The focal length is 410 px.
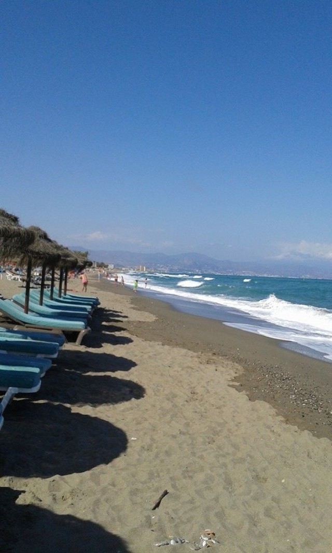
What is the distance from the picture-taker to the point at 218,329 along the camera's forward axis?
14.2 m

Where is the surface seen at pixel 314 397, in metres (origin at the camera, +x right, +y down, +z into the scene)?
(2.63, 2.15, 7.25)

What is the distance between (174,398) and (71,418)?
186 cm

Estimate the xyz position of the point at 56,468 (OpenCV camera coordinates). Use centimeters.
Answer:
(-95, 167, 356)

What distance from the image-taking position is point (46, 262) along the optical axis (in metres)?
9.59

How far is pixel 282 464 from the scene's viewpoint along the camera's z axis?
4492 mm

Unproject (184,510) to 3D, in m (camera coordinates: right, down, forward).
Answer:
(0.15, 1.90, 3.32)

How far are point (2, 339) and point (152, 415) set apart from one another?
7.96 ft

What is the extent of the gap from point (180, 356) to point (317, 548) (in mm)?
5761

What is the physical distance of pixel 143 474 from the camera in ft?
12.3

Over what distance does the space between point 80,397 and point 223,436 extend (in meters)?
1.91

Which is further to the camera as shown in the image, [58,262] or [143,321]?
[143,321]

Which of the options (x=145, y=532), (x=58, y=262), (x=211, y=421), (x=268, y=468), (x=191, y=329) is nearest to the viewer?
(x=145, y=532)

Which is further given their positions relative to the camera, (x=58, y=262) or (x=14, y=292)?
(x=14, y=292)

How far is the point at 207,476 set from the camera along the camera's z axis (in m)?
3.96

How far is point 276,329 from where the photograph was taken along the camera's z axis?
16.5m

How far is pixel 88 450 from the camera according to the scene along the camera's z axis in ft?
13.0

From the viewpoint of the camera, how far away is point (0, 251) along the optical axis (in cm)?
632

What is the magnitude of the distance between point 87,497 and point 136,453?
3.15 feet

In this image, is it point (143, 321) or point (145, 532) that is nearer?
point (145, 532)

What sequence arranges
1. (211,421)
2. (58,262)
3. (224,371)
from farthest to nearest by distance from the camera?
(58,262)
(224,371)
(211,421)

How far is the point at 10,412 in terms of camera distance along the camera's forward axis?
4516 mm

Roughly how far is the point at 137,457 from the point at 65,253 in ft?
25.8
